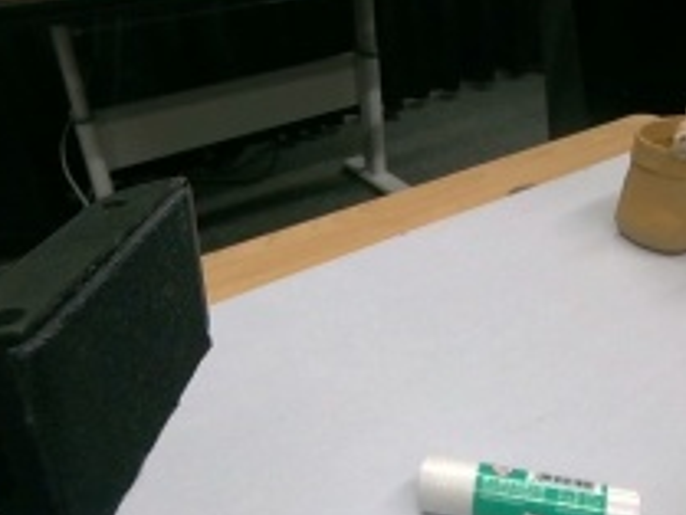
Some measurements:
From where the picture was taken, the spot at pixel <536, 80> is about 2.77 meters away.
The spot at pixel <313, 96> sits 1.96 meters from the camera.
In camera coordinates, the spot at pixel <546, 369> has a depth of 0.40 meters.
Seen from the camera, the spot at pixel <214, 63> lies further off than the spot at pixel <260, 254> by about 1.57 meters.
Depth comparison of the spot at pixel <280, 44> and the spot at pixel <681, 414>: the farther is the spot at pixel <280, 44>.
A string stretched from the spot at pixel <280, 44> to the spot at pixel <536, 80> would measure 1.11 meters.
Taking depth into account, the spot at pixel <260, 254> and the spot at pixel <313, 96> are 1.44 meters apart.
